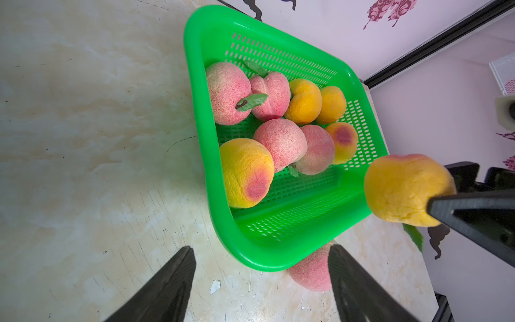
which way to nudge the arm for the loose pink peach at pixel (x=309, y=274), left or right right
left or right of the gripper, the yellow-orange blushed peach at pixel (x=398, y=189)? right
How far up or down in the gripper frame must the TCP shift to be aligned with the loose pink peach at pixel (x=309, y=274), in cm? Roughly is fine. down: 14
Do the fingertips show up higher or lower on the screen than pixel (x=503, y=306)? higher
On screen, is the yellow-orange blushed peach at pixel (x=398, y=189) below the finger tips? no
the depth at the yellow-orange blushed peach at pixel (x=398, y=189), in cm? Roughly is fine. 17
